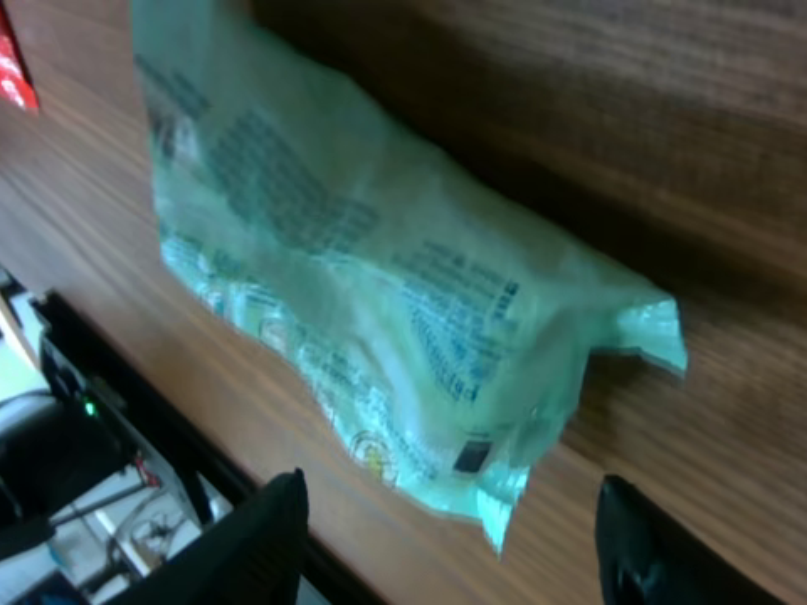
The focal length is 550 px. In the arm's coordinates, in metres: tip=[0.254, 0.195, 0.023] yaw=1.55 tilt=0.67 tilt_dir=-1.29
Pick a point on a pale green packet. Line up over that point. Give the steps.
Pale green packet: at (434, 305)
Going straight down, the gripper lands at: (465, 482)
Offset right in the picture ≈ -0.009 m
Offset up in the picture ≈ 0.035 m
Picture right, in the arm's axes = (cos(yaw), sin(yaw)) = (cos(1.55), sin(1.55)) = (0.021, 1.000)
Picture up, in the arm's axes = (-sin(yaw), cos(yaw)) = (-1.000, 0.021)
Move = offset right × picture right + offset up × picture up = -0.009 × (0.021, 1.000) + 0.035 × (-1.000, 0.021) = (-0.035, -0.008) m
Goal = tip + move = (0.254, 0.195) + (-0.035, -0.008) = (0.219, 0.187) m
Length of the move = √((-0.035)² + (-0.008)²) = 0.036 m
Already lined up (within 0.02 m)? 0.036 ≥ 0.02, so no
